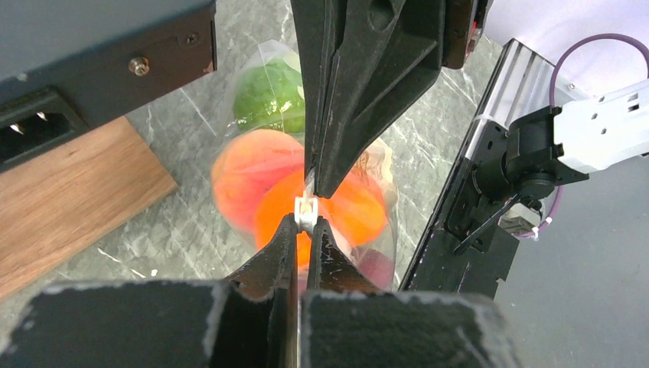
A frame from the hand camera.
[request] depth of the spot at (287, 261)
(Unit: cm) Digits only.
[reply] 9.3
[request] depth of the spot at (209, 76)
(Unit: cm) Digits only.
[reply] 42.6
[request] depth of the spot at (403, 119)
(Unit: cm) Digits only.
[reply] 48.3
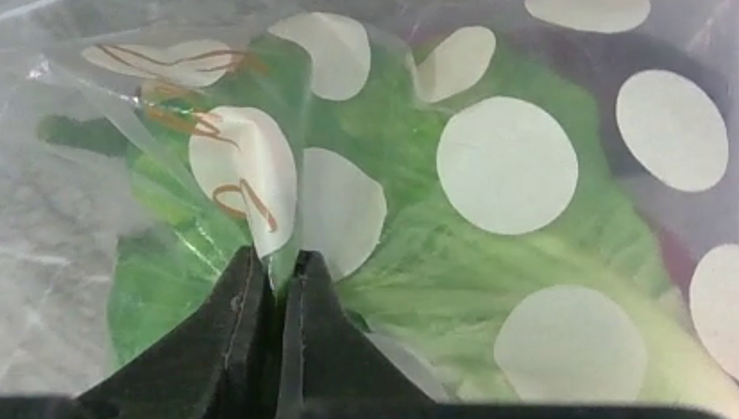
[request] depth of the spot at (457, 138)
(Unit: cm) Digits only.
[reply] 16.8
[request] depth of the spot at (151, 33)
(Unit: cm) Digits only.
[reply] 25.0
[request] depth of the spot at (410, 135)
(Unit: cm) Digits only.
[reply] 16.8
